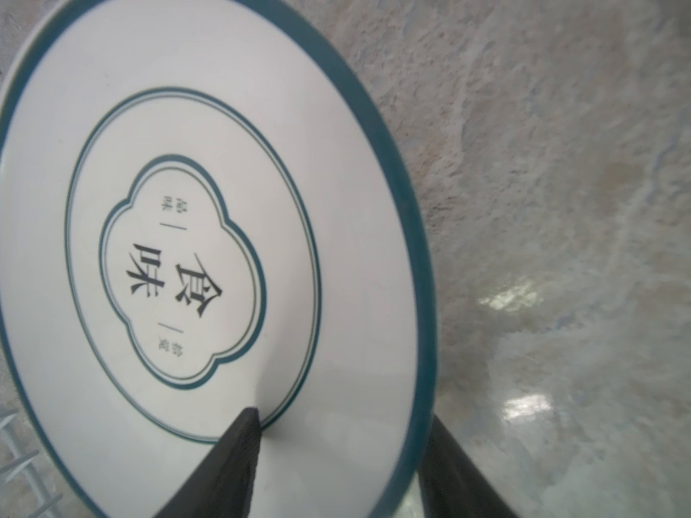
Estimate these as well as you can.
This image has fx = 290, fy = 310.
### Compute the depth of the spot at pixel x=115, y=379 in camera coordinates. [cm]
12.0 cm

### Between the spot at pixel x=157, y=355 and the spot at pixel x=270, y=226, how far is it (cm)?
7.0 cm

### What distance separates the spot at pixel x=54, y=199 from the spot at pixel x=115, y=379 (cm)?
7.4 cm

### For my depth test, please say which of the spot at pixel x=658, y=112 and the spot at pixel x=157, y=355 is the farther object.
the spot at pixel x=157, y=355

